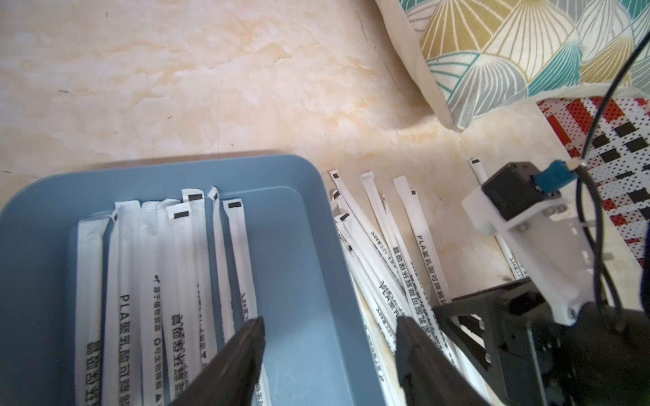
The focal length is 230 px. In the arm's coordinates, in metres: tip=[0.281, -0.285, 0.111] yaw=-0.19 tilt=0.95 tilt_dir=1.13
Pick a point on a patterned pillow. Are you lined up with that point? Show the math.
Patterned pillow: at (504, 52)
Where the gripper would land if it went straight down: (288, 322)
Offset right in the picture ~ 0.158 m
Offset up in the picture ~ 0.204 m
Picture right, in the arm's axes = (cos(yaw), sin(yaw)) = (cos(-0.19), sin(-0.19)) = (0.982, -0.189)
Picture up, in the arm's axes = (-sin(yaw), cos(yaw)) = (0.189, 0.982)
Move = offset right * picture right + offset up * picture up = 0.158 * (0.982, -0.189) + 0.204 * (0.189, 0.982) = (0.194, 0.170) m
Goal = tip + move = (0.281, -0.285) + (0.194, 0.170) = (0.475, -0.115) m
Length of the move = sqrt(0.194**2 + 0.170**2) = 0.258 m
Lined up (within 0.02 m)? 0.258 >= 0.02, so no
